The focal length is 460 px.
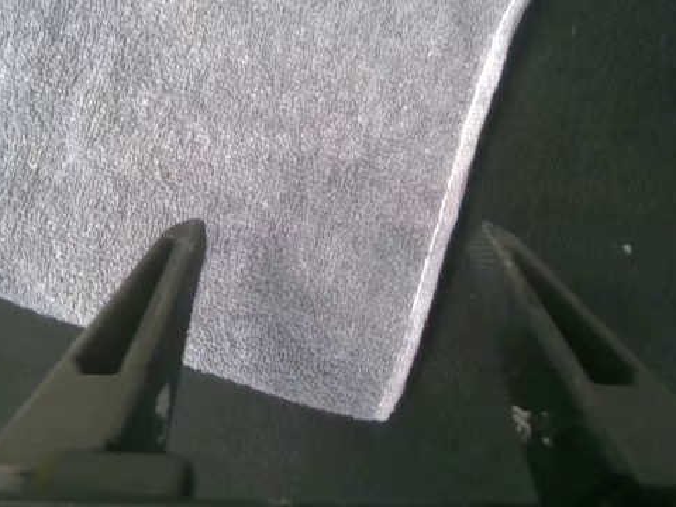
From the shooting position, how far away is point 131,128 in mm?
156

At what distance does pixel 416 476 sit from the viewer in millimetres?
180

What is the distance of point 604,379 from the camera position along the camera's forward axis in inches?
3.49

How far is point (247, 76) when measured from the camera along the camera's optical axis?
15.5cm

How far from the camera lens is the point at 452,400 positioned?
176 mm

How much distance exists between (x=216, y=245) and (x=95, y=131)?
59mm

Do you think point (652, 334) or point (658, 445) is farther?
point (652, 334)

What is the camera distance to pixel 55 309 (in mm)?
165

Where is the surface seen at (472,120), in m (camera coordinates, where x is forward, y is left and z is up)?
(0.160, -0.045, 0.045)

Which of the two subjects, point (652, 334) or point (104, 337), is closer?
point (104, 337)

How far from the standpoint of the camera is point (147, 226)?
0.527ft

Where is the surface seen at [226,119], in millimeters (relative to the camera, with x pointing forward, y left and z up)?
(156, 39, 47)

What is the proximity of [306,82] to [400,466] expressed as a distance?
5.81 inches

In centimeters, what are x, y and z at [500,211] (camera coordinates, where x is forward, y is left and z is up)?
(16.9, -5.8, 1.5)

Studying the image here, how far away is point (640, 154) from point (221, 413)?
0.590ft

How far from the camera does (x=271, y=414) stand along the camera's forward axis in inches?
6.99

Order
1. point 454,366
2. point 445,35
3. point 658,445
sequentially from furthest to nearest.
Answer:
point 454,366 > point 445,35 > point 658,445

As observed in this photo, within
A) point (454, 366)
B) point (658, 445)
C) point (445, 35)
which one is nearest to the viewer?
point (658, 445)

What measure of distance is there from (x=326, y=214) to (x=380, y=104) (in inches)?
1.64

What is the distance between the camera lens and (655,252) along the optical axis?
0.17m

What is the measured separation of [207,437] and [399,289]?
97 mm

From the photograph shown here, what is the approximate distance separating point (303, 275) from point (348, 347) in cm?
3.1
